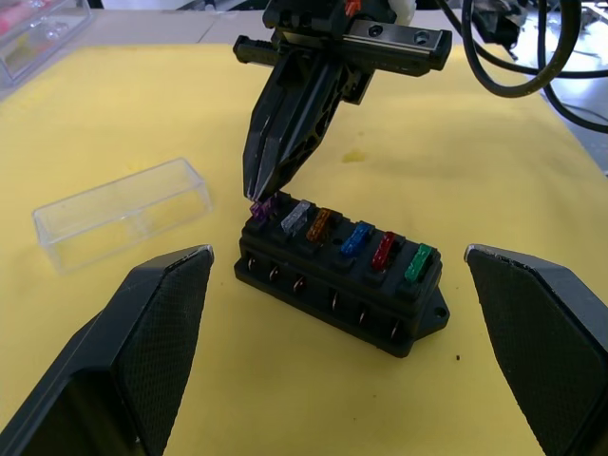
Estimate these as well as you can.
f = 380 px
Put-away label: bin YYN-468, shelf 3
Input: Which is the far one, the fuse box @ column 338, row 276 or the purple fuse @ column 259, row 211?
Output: purple fuse
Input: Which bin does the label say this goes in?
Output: It goes in bin YYN-468.
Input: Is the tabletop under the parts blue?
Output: No, it's yellow.
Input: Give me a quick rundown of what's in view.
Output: A black fuse block with a row of differently coloured blade fuses sits on a yellow surface, with a clear plastic cover lying to its left. Another black gripper reaches down from the top to the fuse at the left end. Two dark fingers show at the lower left and right edges, and black cables hang at the upper right.
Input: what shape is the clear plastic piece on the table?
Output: A long rectangular box shape
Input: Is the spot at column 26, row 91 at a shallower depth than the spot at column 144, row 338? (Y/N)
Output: N
